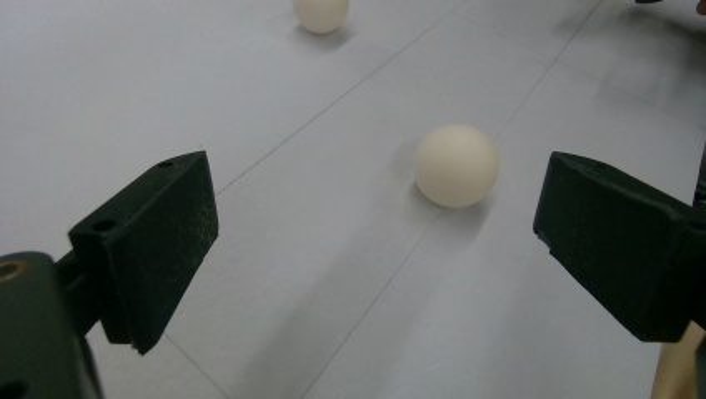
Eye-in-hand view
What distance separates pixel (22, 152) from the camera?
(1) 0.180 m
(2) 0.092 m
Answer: (1) 0.180 m
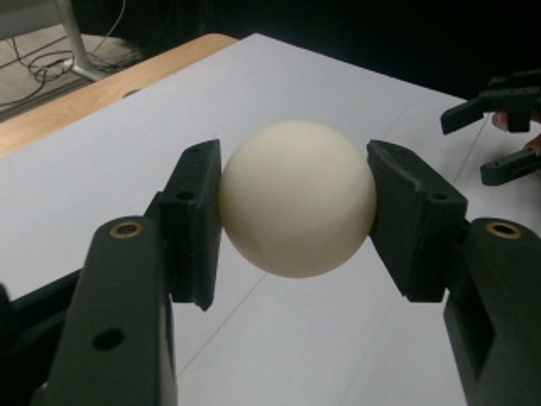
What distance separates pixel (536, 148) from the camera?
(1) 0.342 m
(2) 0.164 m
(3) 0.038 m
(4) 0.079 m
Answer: (1) 0.342 m
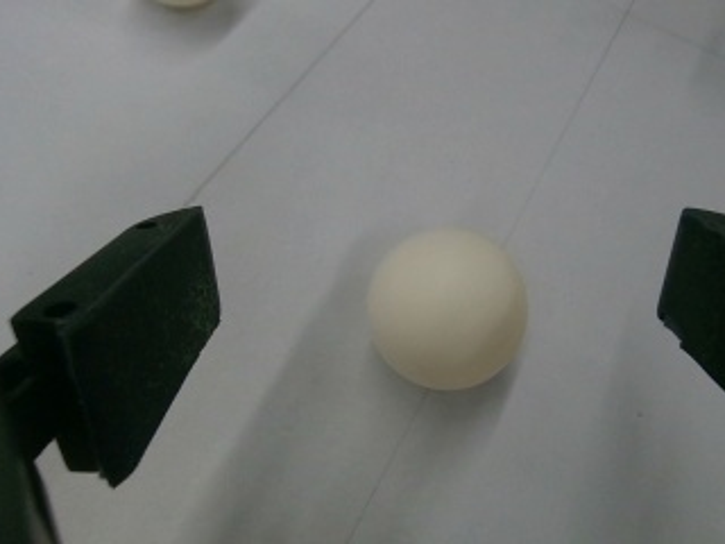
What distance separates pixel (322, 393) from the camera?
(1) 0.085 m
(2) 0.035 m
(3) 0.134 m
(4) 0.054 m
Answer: (3) 0.134 m
